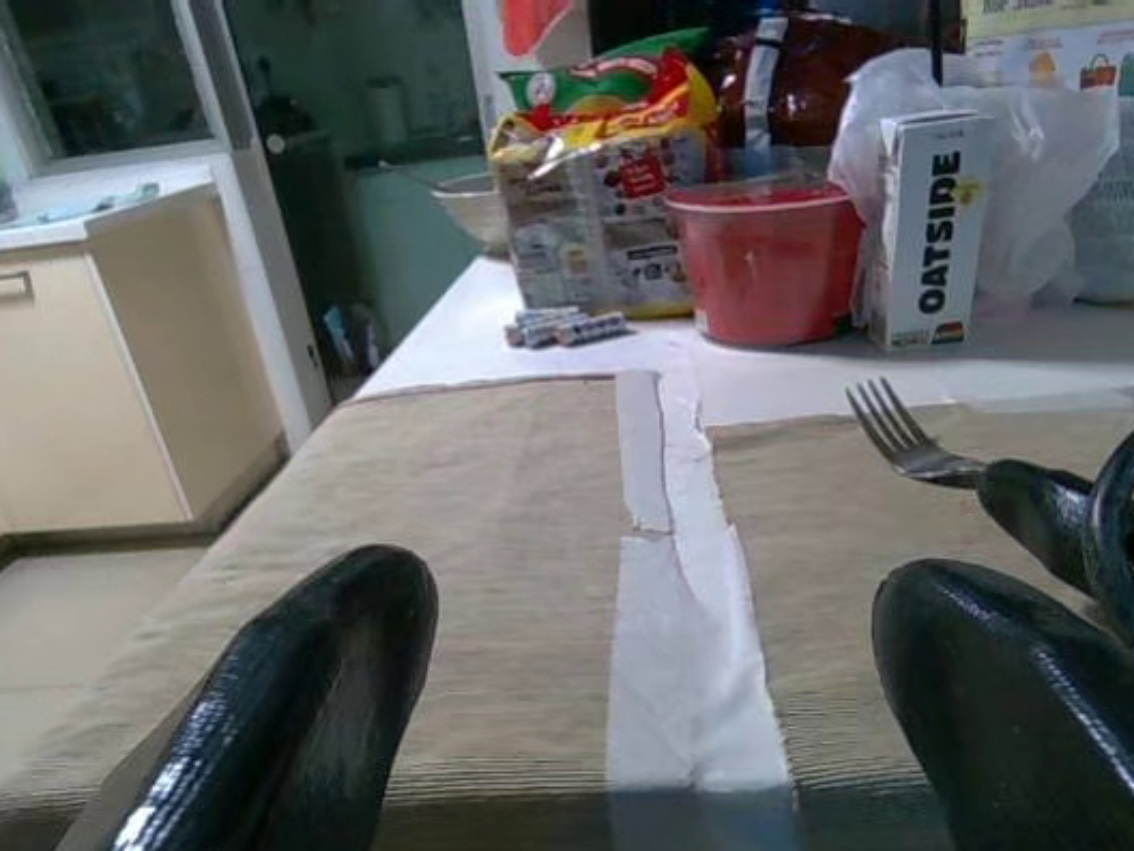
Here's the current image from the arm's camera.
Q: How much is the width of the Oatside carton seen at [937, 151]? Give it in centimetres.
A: The Oatside carton seen at [937, 151]: about 5 centimetres.
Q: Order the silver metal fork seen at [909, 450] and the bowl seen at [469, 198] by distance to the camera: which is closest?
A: It's the silver metal fork.
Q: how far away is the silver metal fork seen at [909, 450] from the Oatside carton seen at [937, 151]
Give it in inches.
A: Roughly 7 inches in a straight line.
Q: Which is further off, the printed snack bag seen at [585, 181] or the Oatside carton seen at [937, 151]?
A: The printed snack bag, by depth.
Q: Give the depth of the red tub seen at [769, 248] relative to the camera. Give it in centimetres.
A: The camera is 48 centimetres from the red tub seen at [769, 248].
